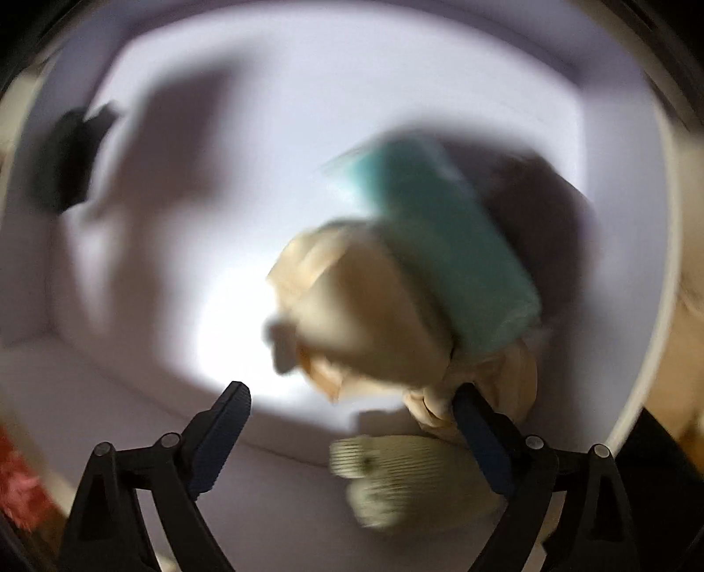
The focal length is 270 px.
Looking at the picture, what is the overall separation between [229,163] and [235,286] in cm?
7.5

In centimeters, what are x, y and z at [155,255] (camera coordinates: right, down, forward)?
(-12.9, -3.4, 14.7)

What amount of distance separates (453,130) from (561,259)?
0.339 feet

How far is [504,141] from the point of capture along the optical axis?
0.127 m

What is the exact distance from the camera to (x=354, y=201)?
13.9cm

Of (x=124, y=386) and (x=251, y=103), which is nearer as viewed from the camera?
(x=251, y=103)

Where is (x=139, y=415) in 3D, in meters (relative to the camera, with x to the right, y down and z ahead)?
(-0.173, 0.090, 0.162)

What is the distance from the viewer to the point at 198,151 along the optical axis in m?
0.129

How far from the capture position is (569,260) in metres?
0.131

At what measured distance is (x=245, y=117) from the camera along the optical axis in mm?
126

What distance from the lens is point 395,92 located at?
12.2cm

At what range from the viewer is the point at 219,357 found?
167 mm

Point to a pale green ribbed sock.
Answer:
(405, 475)

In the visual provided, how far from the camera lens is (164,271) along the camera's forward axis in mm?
150

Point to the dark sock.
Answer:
(71, 159)

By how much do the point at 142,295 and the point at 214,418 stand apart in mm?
131

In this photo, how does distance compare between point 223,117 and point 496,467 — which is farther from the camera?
point 223,117
